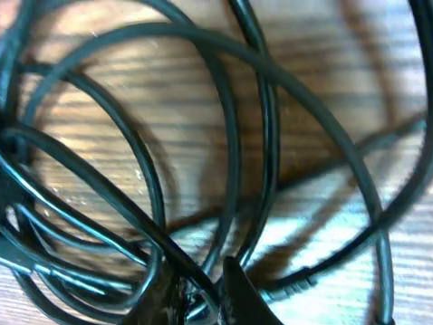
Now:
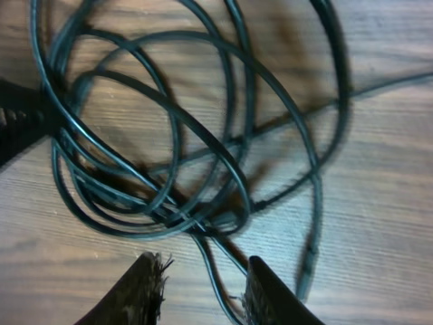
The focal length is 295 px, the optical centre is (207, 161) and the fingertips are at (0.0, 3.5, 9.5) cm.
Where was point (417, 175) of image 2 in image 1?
out of view
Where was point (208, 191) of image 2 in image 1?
[214, 266]
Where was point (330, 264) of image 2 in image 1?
out of view
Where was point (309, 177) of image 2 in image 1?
[368, 240]
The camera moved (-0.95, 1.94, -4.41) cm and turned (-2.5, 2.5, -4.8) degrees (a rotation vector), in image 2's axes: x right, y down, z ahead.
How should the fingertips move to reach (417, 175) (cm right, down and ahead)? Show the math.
In image 1: out of view, so can't triangulate
Depth by eye ≈ 13.6 cm
Right of the camera = (x - centre x) · depth / focal length = (417 - 207) · 13.6 / 295 = 9.7 cm
Down from the camera = (y - centre y) · depth / focal length = (175 - 161) · 13.6 / 295 = 0.6 cm
Offset = (right, down, depth) - fingertips = (9.7, 0.6, 13.6) - (0.0, 3.5, 9.5) = (9.7, -2.9, 4.1) cm
Would the fingertips close on that exact spot? no
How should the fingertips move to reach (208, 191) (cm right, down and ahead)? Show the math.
In image 1: (214, 266)
Lens distortion: small
Without the rotation = (214, 266) rotated by (2.5, -2.5, 4.8) degrees = (193, 251)
Disparity in y = 251 - 191 = 60 px
Pixels from centre = 251 - 161 = 90 px
Depth = (focal length · move down - pixels from centre · move ahead) / disparity = (295 · 1.94 - 90 · (-4.41)) / 60 = (572.3 - (-396.9)) / 60 = 969.2 / 60 = 16.2 cm
Right of the camera = (x - centre x) · depth / focal length = (208 - 207) · 16.2 / 295 = 0.1 cm
Down from the camera = (y - centre y) · depth / focal length = (191 - 161) · 16.2 / 295 = 1.6 cm
Offset = (right, down, depth) - fingertips = (0.1, 1.6, 16.2) - (0.0, 3.5, 9.5) = (0.1, -1.9, 6.7) cm
Would the fingertips close on that exact spot? no
